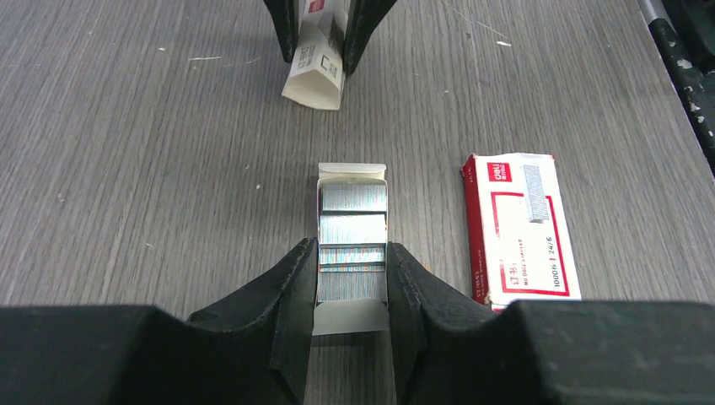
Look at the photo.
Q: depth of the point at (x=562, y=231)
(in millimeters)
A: 149 mm or so.
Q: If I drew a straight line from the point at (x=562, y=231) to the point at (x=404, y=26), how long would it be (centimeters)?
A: approx 14.5 cm
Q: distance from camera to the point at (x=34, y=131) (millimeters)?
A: It's roughly 172 mm from the lens.
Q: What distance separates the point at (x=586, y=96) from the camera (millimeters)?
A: Looks like 200 mm.
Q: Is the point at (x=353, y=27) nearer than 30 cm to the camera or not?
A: Yes
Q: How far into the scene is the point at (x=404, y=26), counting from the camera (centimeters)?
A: It's 21.4 cm away.
